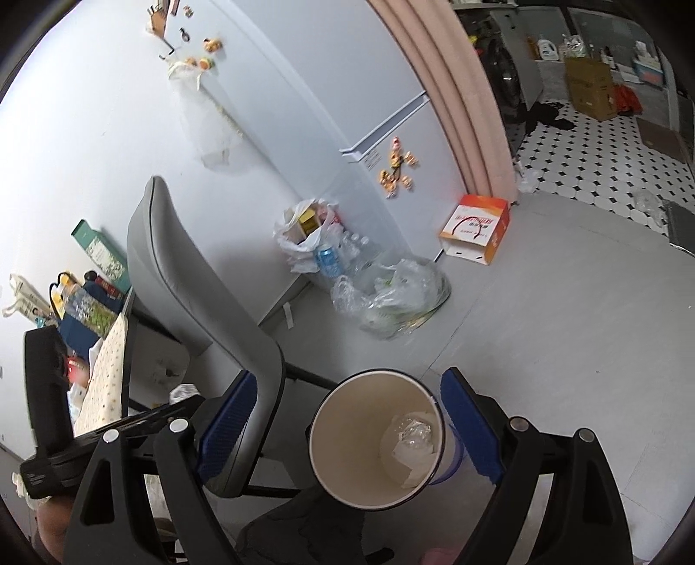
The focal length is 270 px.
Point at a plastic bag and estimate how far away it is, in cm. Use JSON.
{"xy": [394, 293], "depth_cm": 81.2}
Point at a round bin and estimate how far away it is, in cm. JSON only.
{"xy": [351, 422], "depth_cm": 50.1}
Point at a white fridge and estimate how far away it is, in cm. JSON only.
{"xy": [315, 79], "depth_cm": 50.0}
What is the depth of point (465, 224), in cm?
92.7
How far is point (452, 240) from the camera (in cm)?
95.3
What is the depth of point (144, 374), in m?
0.996
